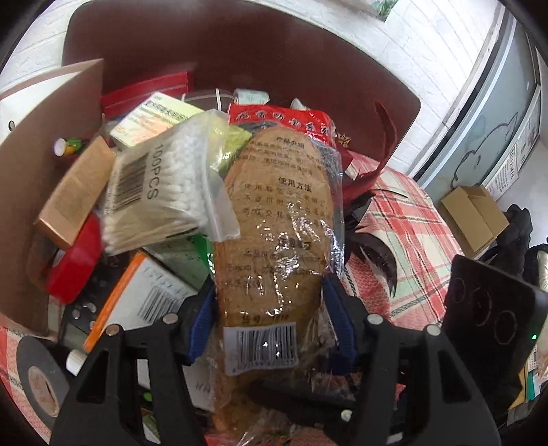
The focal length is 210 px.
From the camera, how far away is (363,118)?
428 mm

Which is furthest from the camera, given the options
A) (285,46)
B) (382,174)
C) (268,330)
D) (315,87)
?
(382,174)

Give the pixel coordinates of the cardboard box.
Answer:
(41, 144)

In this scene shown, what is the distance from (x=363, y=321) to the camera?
2.96 inches

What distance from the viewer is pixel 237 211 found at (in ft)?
0.358

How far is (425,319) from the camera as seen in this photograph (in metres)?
0.213

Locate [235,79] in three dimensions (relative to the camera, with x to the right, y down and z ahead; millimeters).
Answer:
(-71, -264, 314)

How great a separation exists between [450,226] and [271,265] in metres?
1.259

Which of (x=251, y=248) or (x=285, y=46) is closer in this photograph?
(x=251, y=248)

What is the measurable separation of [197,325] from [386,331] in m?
0.075

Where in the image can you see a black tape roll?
(37,381)

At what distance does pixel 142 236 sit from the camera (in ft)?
0.316

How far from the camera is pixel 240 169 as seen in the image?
0.395 ft

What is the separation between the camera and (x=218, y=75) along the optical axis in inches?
11.80

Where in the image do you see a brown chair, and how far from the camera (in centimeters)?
[239,51], 27.3 centimeters

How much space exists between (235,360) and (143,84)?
12.97 inches

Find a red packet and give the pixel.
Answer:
(287,120)

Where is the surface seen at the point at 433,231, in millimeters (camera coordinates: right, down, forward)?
(391, 19, 406)

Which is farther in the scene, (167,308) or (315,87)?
(315,87)

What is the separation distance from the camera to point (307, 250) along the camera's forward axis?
11.5 centimetres
